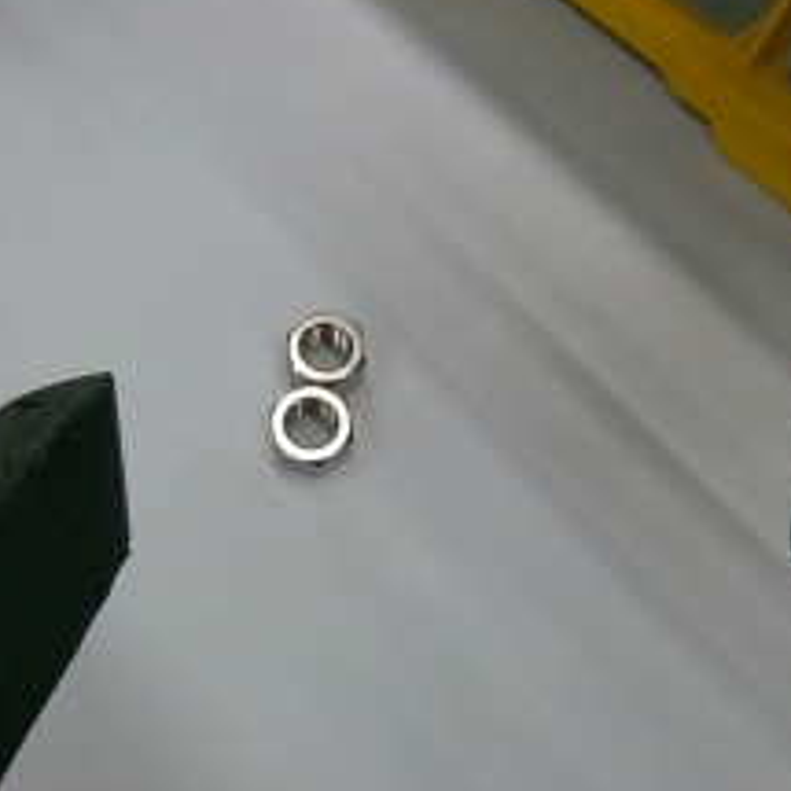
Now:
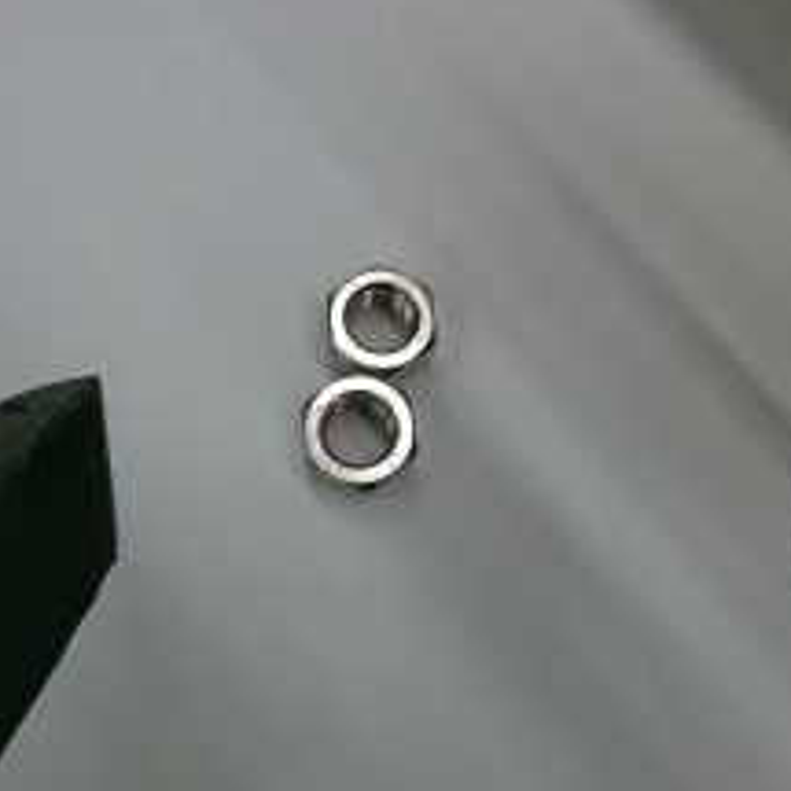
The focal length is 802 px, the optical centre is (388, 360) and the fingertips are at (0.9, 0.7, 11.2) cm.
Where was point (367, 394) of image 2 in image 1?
[317, 399]
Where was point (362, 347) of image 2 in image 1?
[311, 367]
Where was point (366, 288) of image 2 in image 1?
[314, 327]
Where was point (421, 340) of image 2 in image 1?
[354, 361]
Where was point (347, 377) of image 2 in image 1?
[301, 388]
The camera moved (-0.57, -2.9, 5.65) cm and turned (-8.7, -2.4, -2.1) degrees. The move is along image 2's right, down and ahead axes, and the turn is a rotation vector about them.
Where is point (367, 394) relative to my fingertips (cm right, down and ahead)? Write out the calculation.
In image 1: (317, 399)
Lens distortion: small
Corrected for the turn = (317, 399) rotated by (8.7, 2.4, 2.1) degrees = (351, 275)
Shift in y = 275 − 394 = -119 px
Pixels from centre = 275 − 360 = -85 px
Depth = (focal length × move down − pixels from centre × move ahead) / shift = (802 × (-2.9) − (-85) × 5.65) / (-119) = (-2325.8 − (-480.25)) / (-119) = -1845.55 / (-119) = 15.5 cm
Right of the camera = (x − centre x) × depth / focal length = (367 − 388) × 15.5 / 802 = -0.4 cm
Down from the camera = (y − centre y) × depth / focal length = (394 − 360) × 15.5 / 802 = 0.7 cm
Offset = (right, down, depth) − fingertips = (-0.4, 0.7, 15.5) − (0.9, 0.7, 11.2) = (-1.3, 0.0, 4.3) cm
Between the fingers? no
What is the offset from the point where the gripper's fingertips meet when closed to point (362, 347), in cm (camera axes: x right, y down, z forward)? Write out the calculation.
In image 1: (311, 367)
Lens distortion: small
Corrected for the turn = (311, 367) rotated by (8.7, 2.4, 2.1) degrees = (346, 242)
Shift in y = 242 − 347 = -105 px
Pixels from centre = 242 − 360 = -118 px
Depth = (focal length × move down − pixels from centre × move ahead) / shift = (802 × (-2.9) − (-118) × 5.65) / (-105) = (-2325.8 − (-666.7)) / (-105) = -1659.1 / (-105) = 15.8 cm
Right of the camera = (x − centre x) × depth / focal length = (362 − 388) × 15.8 / 802 = -0.5 cm
Down from the camera = (y − centre y) × depth / focal length = (347 − 360) × 15.8 / 802 = -0.3 cm
Offset = (right, down, depth) − fingertips = (-0.5, -0.3, 15.8) − (0.9, 0.7, 11.2) = (-1.4, -1.0, 4.6) cm
Between the fingers? no
